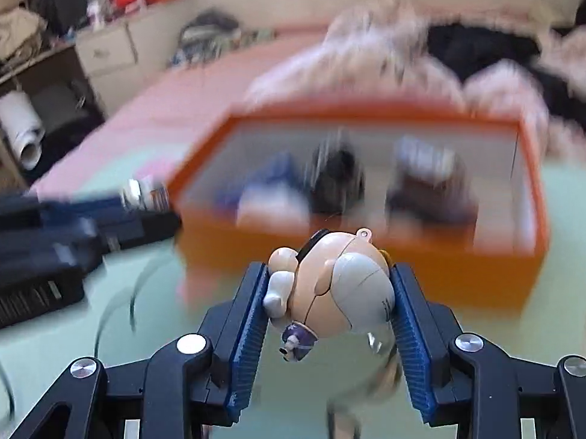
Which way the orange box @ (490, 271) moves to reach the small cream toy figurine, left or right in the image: left.
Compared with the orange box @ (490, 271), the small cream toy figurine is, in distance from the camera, closer.
